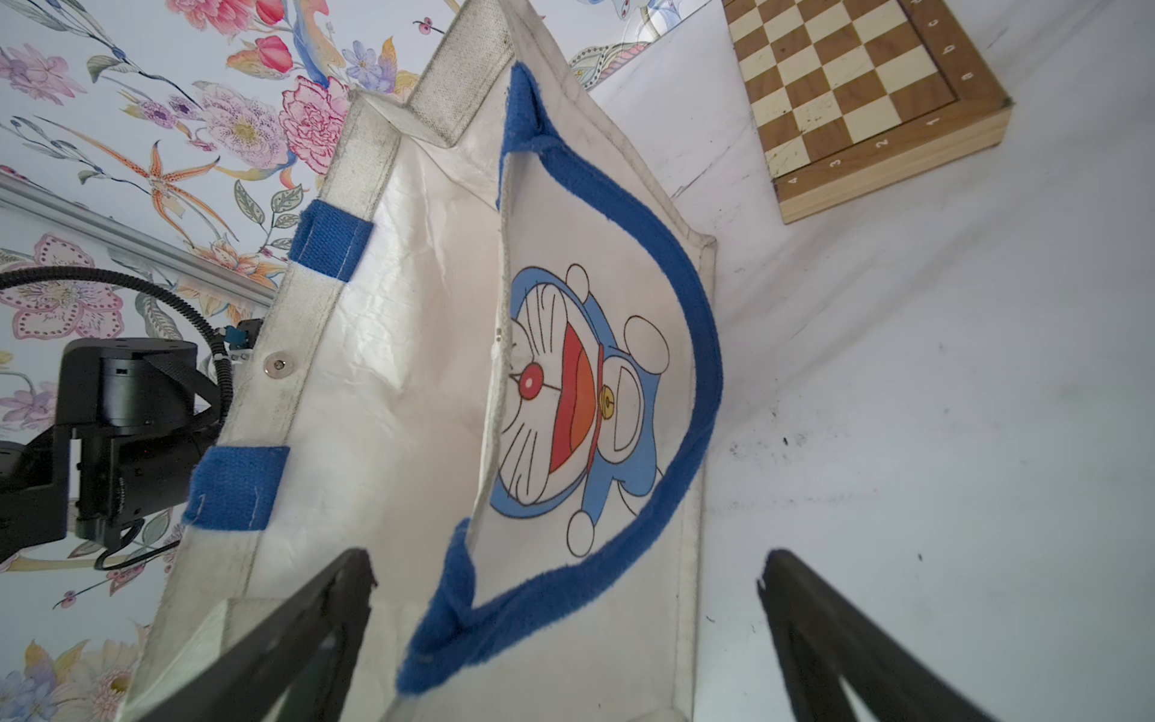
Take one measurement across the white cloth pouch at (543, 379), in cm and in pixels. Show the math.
Real size: about 26.9 cm
Opposite edges: (254, 352), (720, 396)
Size in pixels = sqrt((720 - 254)^2 + (396 - 352)^2) = 468 px
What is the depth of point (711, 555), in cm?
26.5
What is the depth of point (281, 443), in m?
0.224
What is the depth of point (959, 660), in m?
0.192
